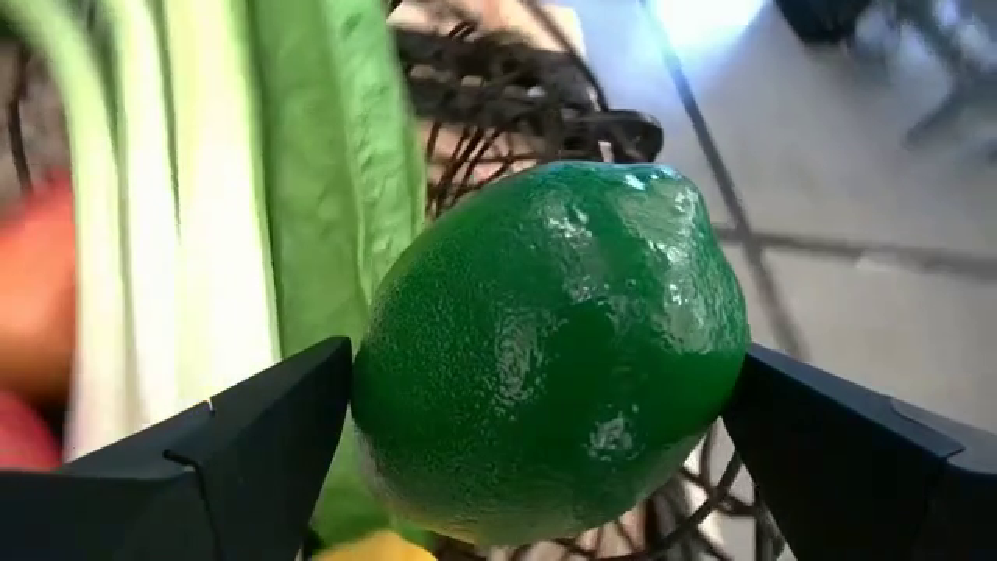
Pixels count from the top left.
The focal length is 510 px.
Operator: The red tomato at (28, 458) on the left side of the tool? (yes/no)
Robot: Yes.
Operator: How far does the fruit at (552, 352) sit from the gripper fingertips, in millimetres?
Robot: 34
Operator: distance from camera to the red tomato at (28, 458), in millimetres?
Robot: 121
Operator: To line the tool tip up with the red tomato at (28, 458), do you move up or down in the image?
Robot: down
